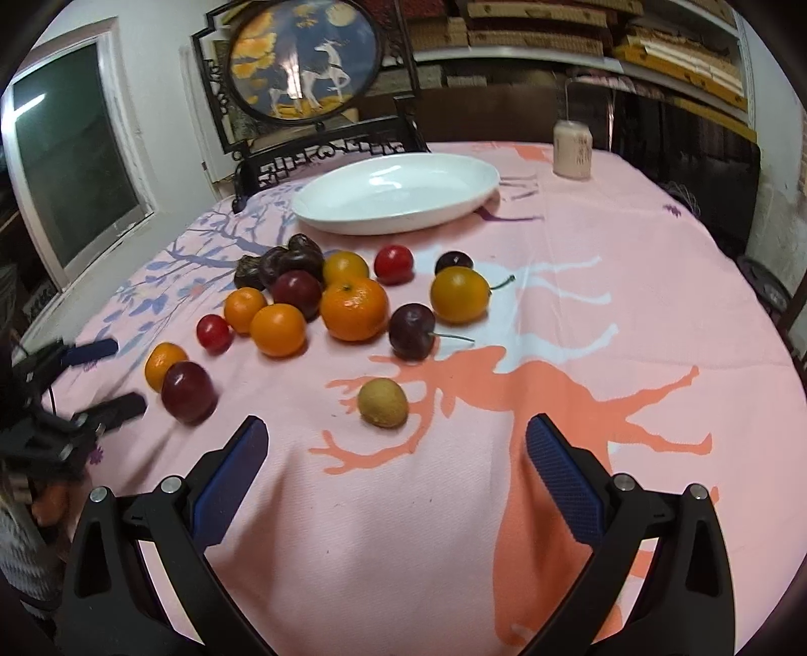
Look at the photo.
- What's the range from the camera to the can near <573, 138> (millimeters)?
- Roughly 344 mm.
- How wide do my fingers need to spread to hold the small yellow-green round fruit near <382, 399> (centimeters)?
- Roughly 2.5 cm.
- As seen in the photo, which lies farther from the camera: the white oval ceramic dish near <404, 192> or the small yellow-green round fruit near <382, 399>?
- Looks like the white oval ceramic dish.
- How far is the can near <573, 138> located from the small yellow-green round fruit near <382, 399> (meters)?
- Approximately 0.460 m.
